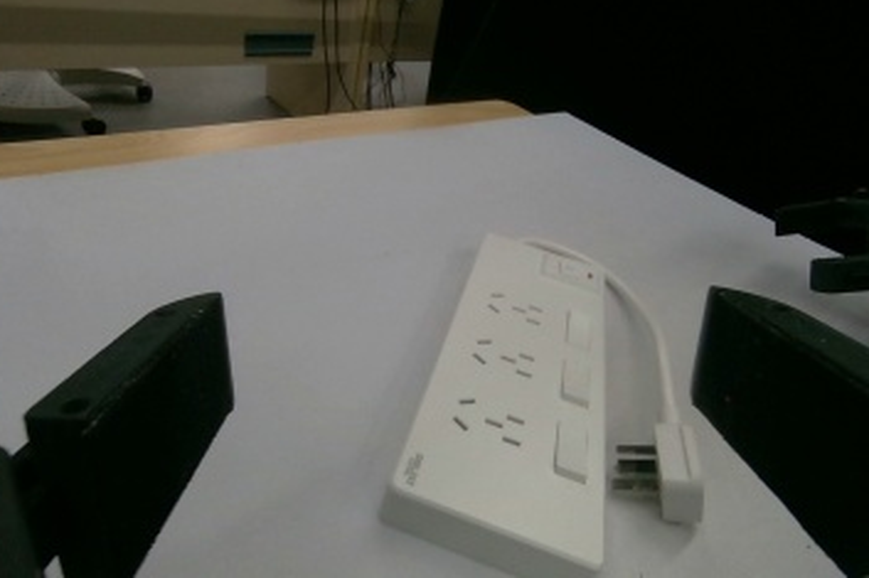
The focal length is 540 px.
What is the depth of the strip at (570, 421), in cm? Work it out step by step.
Real size ≈ 12.3 cm
Opposite edges: (434, 370), (701, 472)
Size in the image = sqrt((701 - 434)^2 + (472 - 370)^2) = 286 px
Depth = focal length * real size / size in the image = 540 * 12.3 / 286 = 23.2 cm
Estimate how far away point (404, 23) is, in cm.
167.3
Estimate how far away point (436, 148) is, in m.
0.528
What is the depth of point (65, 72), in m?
1.753
